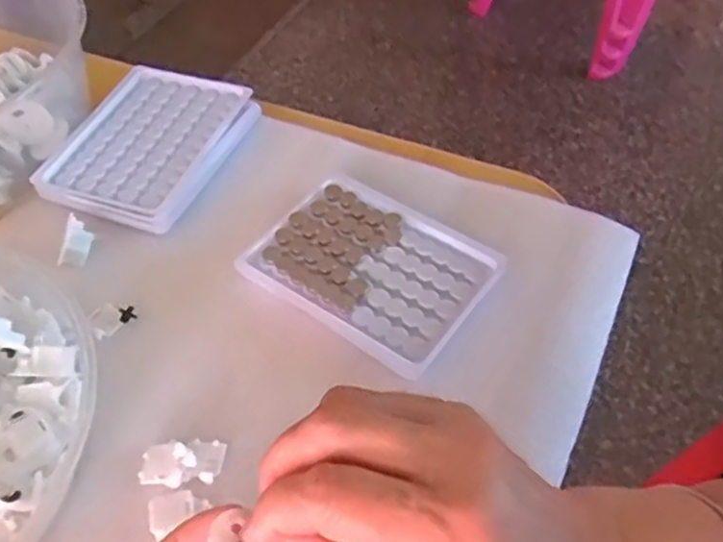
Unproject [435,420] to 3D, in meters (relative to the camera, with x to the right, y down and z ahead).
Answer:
(0.024, 0.048, 0.227)

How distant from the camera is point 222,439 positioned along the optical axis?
0.353m

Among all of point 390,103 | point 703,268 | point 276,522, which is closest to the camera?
point 276,522

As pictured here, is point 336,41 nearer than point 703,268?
No

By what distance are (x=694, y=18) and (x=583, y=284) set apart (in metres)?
1.764

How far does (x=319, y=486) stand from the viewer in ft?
0.678

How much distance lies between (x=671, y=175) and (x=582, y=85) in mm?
358

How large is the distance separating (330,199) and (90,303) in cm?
15.3

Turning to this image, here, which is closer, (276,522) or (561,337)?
(276,522)

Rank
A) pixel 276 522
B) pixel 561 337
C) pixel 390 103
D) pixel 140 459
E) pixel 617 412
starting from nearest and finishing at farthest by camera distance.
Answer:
pixel 276 522 → pixel 140 459 → pixel 561 337 → pixel 617 412 → pixel 390 103

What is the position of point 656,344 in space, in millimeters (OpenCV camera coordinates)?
(511, 128, 1219)

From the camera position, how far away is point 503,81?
68.52 inches

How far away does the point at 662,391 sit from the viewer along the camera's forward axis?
1.159 m

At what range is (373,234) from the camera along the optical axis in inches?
16.55

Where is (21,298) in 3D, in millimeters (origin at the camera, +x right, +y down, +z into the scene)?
(-186, 15, 389)

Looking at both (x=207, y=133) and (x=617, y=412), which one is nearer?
(x=207, y=133)

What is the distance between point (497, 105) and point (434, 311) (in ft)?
4.584

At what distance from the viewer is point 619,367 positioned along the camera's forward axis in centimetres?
118.4

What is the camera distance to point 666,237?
136.4cm

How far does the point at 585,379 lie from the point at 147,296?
250 mm

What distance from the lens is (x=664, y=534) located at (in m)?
0.255

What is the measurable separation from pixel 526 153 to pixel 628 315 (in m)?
0.460

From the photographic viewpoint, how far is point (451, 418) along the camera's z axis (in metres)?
0.231
